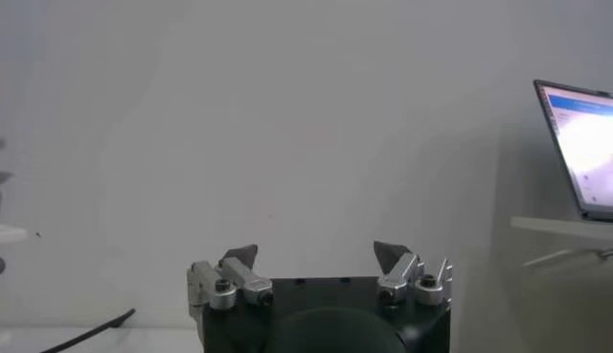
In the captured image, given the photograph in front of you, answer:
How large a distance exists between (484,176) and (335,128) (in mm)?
286

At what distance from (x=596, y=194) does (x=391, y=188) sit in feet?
0.951

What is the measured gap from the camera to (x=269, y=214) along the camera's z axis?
0.494 m

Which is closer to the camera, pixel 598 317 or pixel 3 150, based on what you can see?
pixel 3 150

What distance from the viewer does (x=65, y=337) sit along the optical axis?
1.399 feet

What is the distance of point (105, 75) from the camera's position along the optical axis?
438mm

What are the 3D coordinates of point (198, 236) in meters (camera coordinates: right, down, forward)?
(-0.167, 0.084, 0.477)

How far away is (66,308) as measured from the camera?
0.450 metres

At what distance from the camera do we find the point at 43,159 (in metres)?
0.431

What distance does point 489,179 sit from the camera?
56.7 cm

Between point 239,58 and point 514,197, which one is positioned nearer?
point 239,58

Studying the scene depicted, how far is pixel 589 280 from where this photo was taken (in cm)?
60.8

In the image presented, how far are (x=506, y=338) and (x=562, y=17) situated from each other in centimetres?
60.2

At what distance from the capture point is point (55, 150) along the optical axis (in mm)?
431

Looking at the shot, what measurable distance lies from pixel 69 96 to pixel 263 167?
0.281 metres

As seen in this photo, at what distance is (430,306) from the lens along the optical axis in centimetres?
14.2

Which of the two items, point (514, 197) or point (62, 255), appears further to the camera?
point (514, 197)

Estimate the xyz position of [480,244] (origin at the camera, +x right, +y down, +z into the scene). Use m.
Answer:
(0.305, 0.114, 0.566)

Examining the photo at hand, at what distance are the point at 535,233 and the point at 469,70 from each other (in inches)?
12.70

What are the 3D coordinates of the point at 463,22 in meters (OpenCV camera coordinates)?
(0.265, -0.272, 0.546)

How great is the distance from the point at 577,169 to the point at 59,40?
30.00 inches
